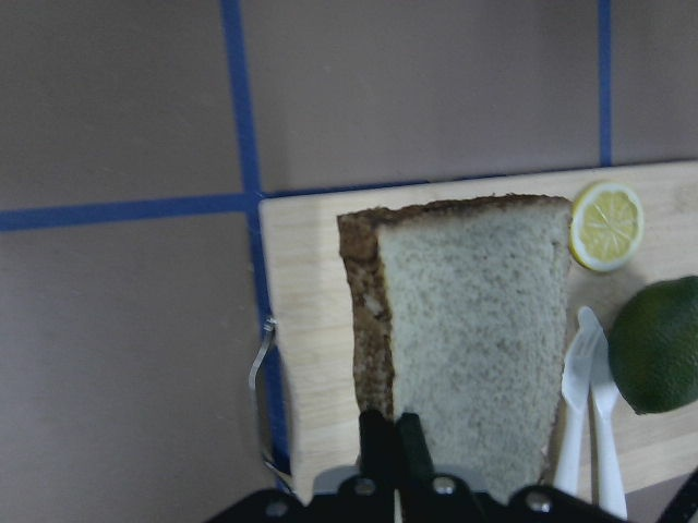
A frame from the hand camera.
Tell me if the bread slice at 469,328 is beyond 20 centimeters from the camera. no
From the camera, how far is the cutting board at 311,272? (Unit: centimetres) 30.0
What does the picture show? A black gripper is at a piece of bread on a light wooden board, with a lemon half, a dark green fruit and white plastic cutlery beside it, on a grey surface with blue lines.
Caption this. Gripper at bread on a wooden board
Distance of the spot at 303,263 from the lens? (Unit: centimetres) 29.8
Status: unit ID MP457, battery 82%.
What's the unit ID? The unit ID is MP457.
